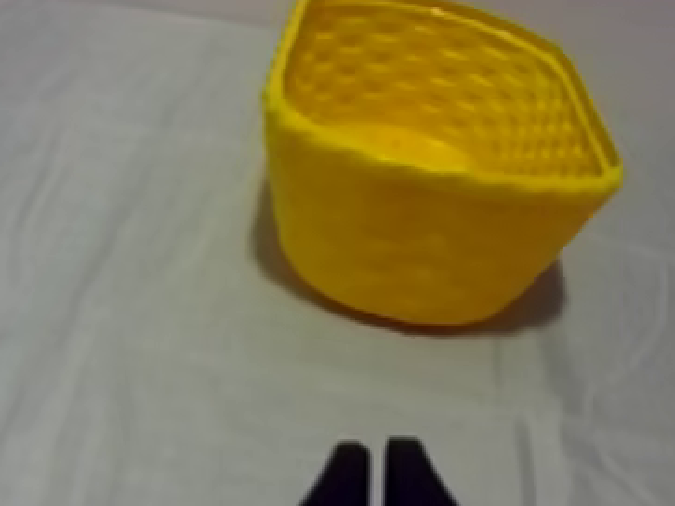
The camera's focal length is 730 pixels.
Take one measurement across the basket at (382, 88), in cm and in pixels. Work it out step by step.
Real span ~ 15.6 cm
Edge pixels: (265, 109), (588, 217)
Span in pixels = sqrt((588 - 265)**2 + (217 - 109)**2) = 341 px
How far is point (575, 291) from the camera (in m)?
0.437
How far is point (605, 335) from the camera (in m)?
0.415
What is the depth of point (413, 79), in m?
0.480
